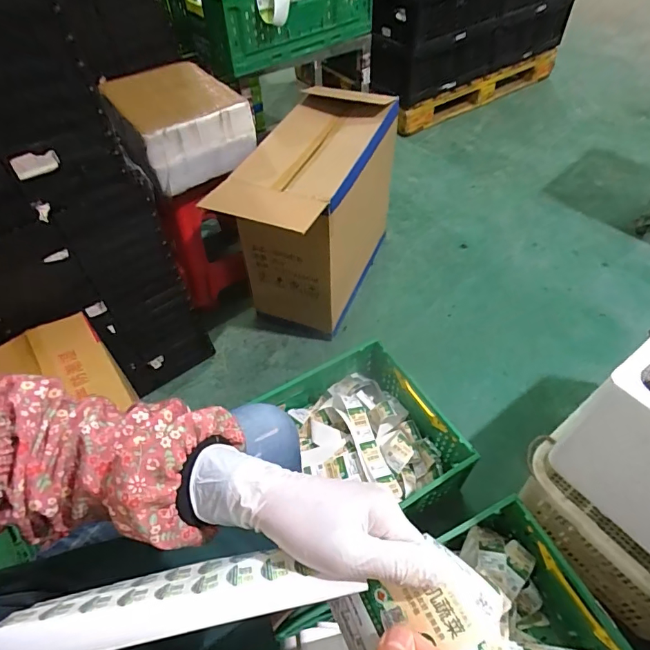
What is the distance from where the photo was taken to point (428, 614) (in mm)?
249

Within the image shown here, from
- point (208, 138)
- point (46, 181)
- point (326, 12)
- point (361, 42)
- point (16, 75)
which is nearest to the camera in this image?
point (16, 75)

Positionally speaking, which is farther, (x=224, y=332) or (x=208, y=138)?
(x=224, y=332)

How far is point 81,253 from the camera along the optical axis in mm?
954

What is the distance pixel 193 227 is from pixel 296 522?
124.1 cm

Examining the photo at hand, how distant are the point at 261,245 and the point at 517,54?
1793 mm

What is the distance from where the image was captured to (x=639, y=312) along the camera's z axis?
4.788ft

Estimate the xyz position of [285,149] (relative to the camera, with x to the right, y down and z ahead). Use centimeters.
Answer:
(-10.4, -46.1, 115.4)

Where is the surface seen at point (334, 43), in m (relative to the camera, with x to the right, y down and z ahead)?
(0.033, -0.996, 1.551)

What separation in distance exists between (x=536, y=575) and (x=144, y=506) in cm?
99.6

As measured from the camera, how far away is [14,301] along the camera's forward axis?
2.976ft

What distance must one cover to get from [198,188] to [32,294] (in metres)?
0.513

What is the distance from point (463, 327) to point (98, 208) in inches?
42.45

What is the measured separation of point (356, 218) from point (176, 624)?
3.338 ft

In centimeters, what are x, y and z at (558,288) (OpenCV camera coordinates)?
(79.6, -12.6, 149.7)

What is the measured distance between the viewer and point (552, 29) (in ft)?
6.918

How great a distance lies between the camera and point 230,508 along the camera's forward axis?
277 millimetres

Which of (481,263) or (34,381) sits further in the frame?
(481,263)

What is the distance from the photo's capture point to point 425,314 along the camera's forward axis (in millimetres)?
1453

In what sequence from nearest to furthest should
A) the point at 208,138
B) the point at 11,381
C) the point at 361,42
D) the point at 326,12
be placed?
the point at 11,381, the point at 208,138, the point at 326,12, the point at 361,42

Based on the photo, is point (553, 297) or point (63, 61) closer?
point (63, 61)

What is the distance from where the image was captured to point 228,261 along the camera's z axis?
1522 mm

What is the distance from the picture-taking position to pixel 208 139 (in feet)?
3.760
